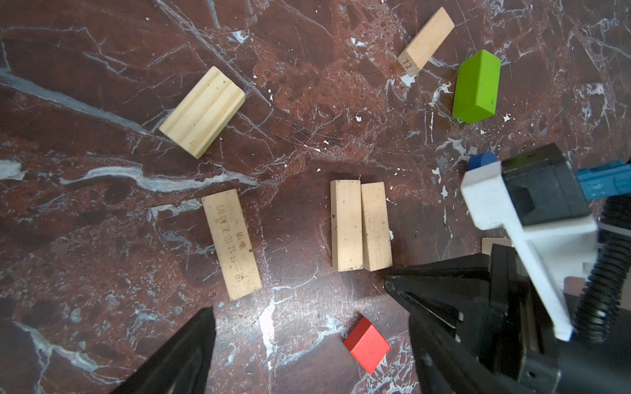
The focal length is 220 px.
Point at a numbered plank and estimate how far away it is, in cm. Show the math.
Location: (427, 41)
Opposite edges: (403, 69), (449, 16)
Size in the image = √((449 - 403)² + (69 - 16)²) = 70 px
Physical size ≈ 7.9 cm
Depth = focal length · physical size / size in the image = 220 · 7.9 / 70 = 24.8 cm
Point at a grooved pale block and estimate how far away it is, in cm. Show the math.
Location: (202, 112)
Opposite edges: (177, 144), (231, 80)
Size in the image = √((231 - 177)² + (144 - 80)²) = 84 px
Physical size ≈ 6.1 cm
Depth = focal length · physical size / size in the image = 220 · 6.1 / 84 = 16.0 cm
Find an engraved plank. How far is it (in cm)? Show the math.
Location: (232, 244)
Opposite edges: (218, 192), (246, 294)
Size in the image = √((246 - 218)² + (294 - 192)²) = 106 px
Physical size ≈ 7.6 cm
Depth = focal length · physical size / size in the image = 220 · 7.6 / 106 = 15.8 cm
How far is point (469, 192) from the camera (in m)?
0.13
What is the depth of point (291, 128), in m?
0.20
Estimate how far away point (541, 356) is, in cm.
10.8
